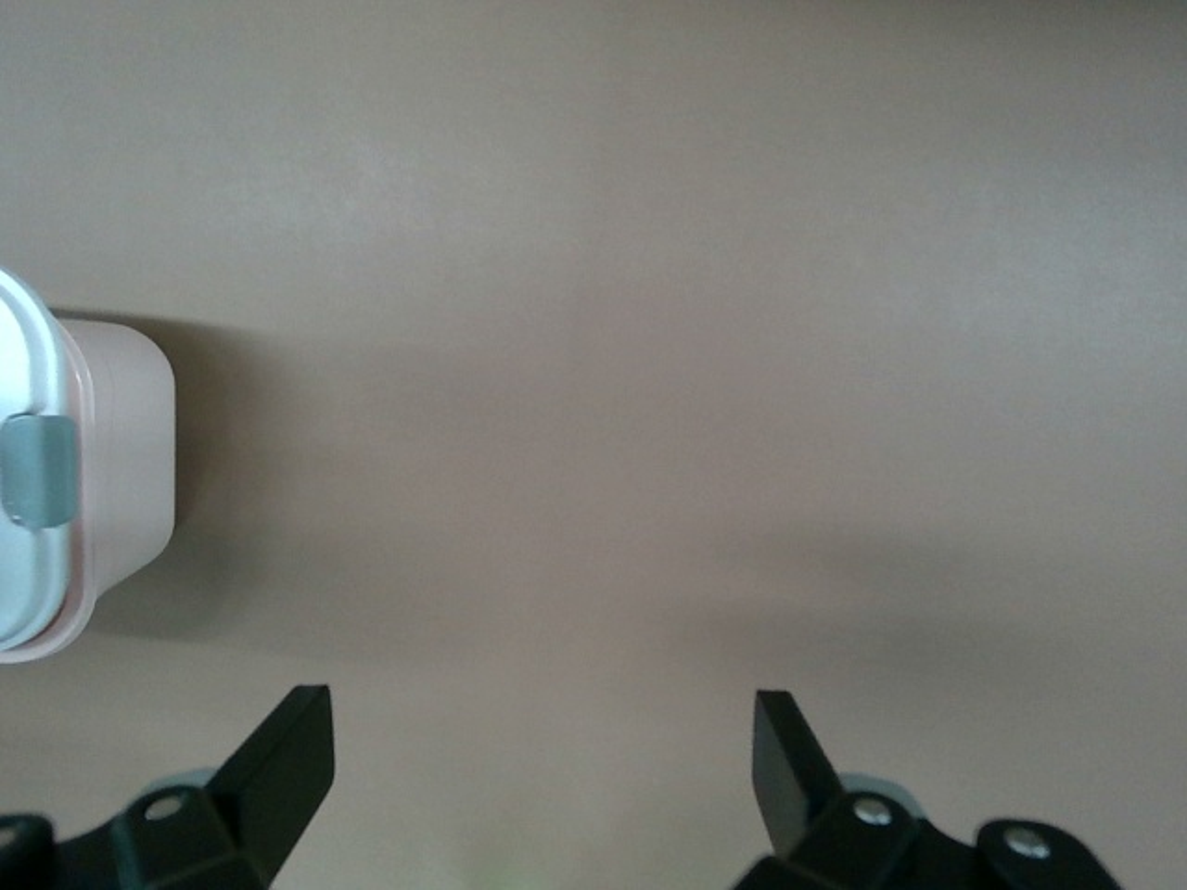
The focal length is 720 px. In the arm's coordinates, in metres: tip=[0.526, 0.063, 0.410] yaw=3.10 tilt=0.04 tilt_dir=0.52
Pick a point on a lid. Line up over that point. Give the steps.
Lid: pixel (39, 444)
Spot straight below the gripper: (595, 452)
Offset right in the picture ~ -0.312 m
Offset up in the picture ~ 0.031 m
Picture right, in the arm's axes = (cos(yaw), sin(yaw)) = (cos(3.10), sin(3.10)) = (-0.999, 0.042)
Picture up, in the arm's axes = (-sin(yaw), cos(yaw)) = (-0.042, -0.999)
Move = offset right * picture right + offset up * picture up = -0.312 * (-0.999, 0.042) + 0.031 * (-0.042, -0.999) = (0.310, -0.044) m
Target = tip + move = (0.526, 0.063) + (0.310, -0.044) = (0.836, 0.019) m
Distance to move = sqrt(0.310**2 + (-0.044)**2) = 0.313 m
Lined up already (within 0.02 m)? 0.313 >= 0.02, so no
